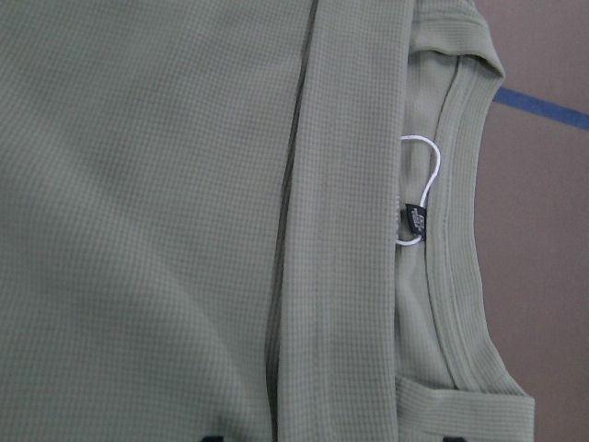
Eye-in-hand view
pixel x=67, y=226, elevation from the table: 0 centimetres
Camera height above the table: 17 centimetres
